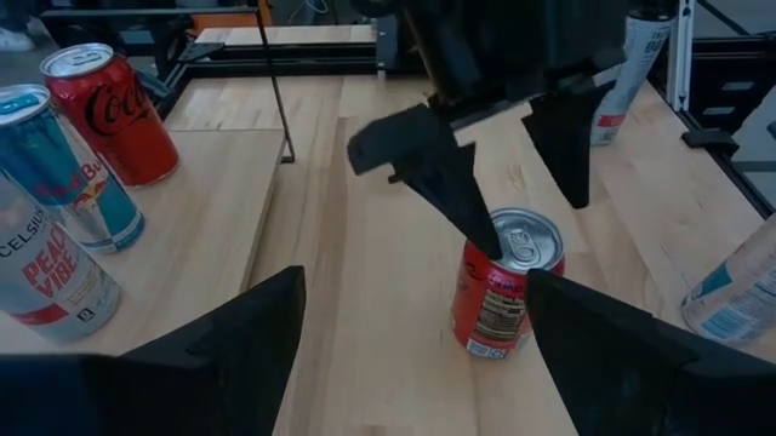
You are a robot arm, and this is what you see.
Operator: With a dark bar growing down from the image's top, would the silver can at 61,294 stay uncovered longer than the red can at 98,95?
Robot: yes
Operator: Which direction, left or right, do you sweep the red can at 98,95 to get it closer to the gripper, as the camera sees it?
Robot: right
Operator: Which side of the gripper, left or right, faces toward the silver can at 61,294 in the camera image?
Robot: left
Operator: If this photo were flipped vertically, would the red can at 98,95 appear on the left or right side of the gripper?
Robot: left
